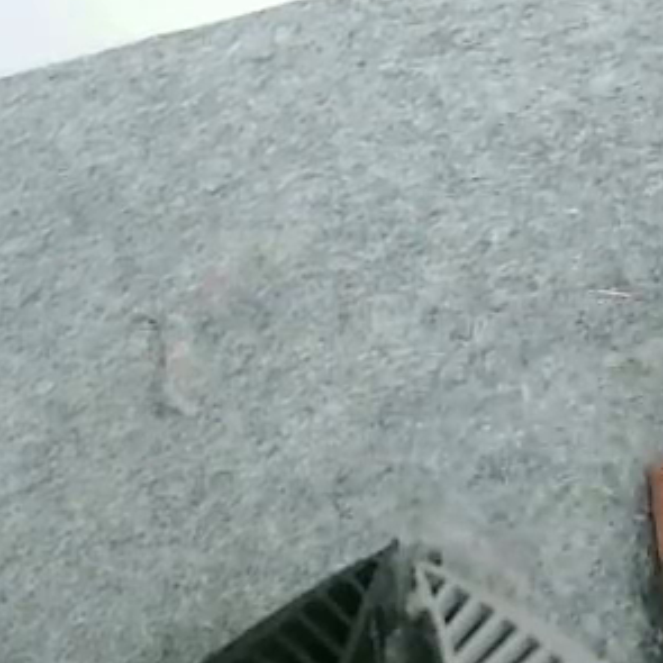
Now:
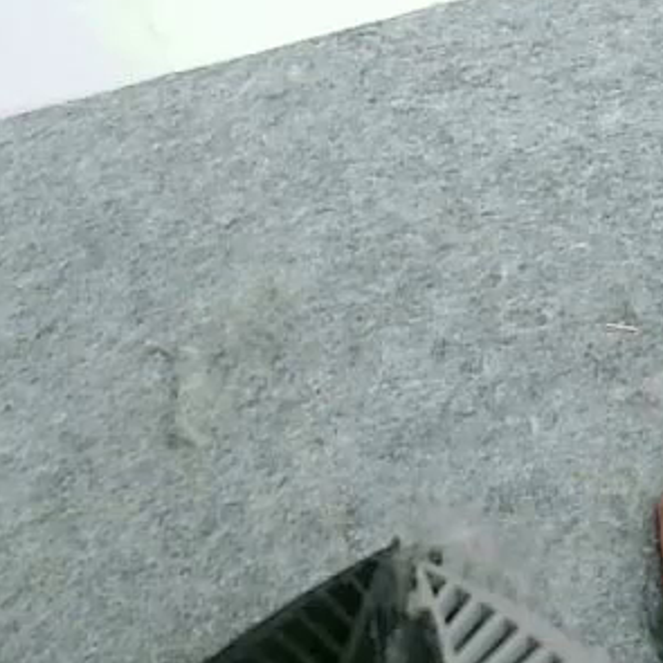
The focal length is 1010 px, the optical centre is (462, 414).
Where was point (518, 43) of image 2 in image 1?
[509, 5]
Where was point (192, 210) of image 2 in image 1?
[177, 175]
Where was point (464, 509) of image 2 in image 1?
[454, 477]
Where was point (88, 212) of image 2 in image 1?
[72, 178]
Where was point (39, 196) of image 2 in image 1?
[22, 162]
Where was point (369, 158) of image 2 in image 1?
[358, 122]
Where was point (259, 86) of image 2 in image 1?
[245, 49]
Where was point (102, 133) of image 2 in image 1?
[86, 97]
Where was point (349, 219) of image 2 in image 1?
[338, 184]
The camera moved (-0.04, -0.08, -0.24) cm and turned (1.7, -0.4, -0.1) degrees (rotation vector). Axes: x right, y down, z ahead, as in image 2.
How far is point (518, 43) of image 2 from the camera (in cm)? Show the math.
Same point in image 1: (509, 5)
Lens distortion: small
Without the rotation = (509, 5) rotated by (-1.7, 0.4, 0.1) degrees = (516, 39)
Parallax in y = 39 - 43 = -4 px, too small to triangulate
Depth by eye ≈ 38.8 cm
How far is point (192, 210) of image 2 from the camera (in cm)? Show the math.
Same point in image 1: (177, 175)
Lens distortion: small
Without the rotation = (177, 175) rotated by (-1.7, 0.4, 0.1) degrees = (187, 206)
Parallax in x = 187 - 192 = -5 px, too small to triangulate
Depth by eye ≈ 35.8 cm
